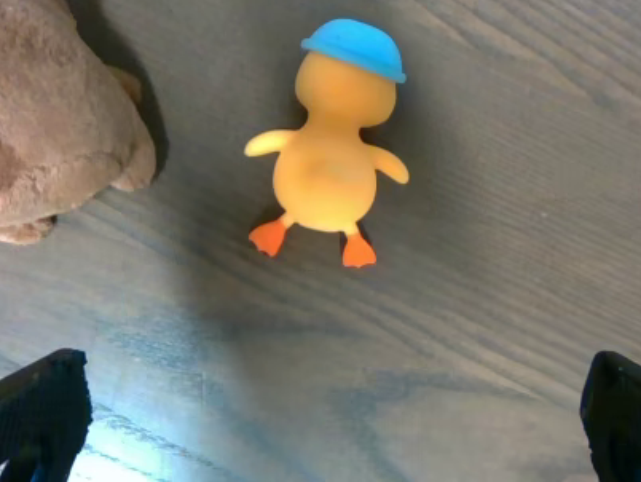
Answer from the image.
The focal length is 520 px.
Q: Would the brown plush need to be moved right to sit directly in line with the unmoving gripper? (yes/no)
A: yes
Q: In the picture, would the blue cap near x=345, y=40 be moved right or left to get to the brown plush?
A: left
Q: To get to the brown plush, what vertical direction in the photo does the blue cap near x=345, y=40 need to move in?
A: down
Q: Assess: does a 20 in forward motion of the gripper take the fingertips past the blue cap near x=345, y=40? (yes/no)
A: yes
